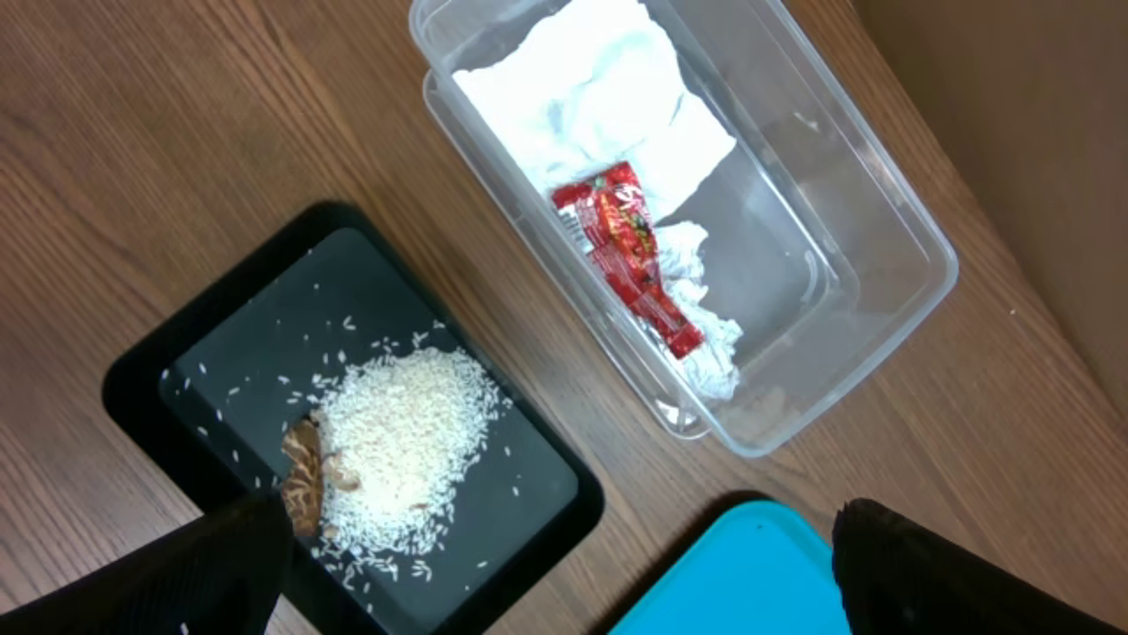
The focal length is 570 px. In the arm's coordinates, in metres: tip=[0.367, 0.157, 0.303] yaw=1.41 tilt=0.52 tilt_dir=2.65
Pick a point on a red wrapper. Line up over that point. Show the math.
Red wrapper: at (601, 203)
Going straight down, the gripper lands at: (484, 385)
Gap right in the image ≈ 0.073 m
Gap up in the image ≈ 0.121 m
Image right, in the arm's axes = (cos(yaw), sin(yaw)) = (cos(1.41), sin(1.41)) = (0.160, 0.987)
Image up, in the arm's axes = (-sin(yaw), cos(yaw)) = (-0.987, 0.160)
Move = gap right × image right + gap up × image up = 0.073 × (0.160, 0.987) + 0.121 × (-0.987, 0.160) = (-0.108, 0.091) m
New position = tip + move = (0.367, 0.157) + (-0.108, 0.091) = (0.259, 0.248) m
Length of the move = √((-0.108)² + 0.091²) = 0.141 m
Lined up already (within 0.02 m)? 0.141 ≥ 0.02, so no
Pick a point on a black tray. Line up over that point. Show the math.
Black tray: at (259, 328)
Going straight down, the gripper lands at: (484, 385)
Gap right in the image ≈ -0.148 m
Gap up in the image ≈ 0.038 m
Image right, in the arm's axes = (cos(yaw), sin(yaw)) = (cos(1.41), sin(1.41)) = (0.160, 0.987)
Image up, in the arm's axes = (-sin(yaw), cos(yaw)) = (-0.987, 0.160)
Move = gap right × image right + gap up × image up = -0.148 × (0.160, 0.987) + 0.038 × (-0.987, 0.160) = (-0.061, -0.140) m
New position = tip + move = (0.367, 0.157) + (-0.061, -0.140) = (0.306, 0.017) m
Length of the move = √((-0.061)² + (-0.140)²) = 0.153 m
Lined up already (within 0.02 m)? 0.153 ≥ 0.02, so no
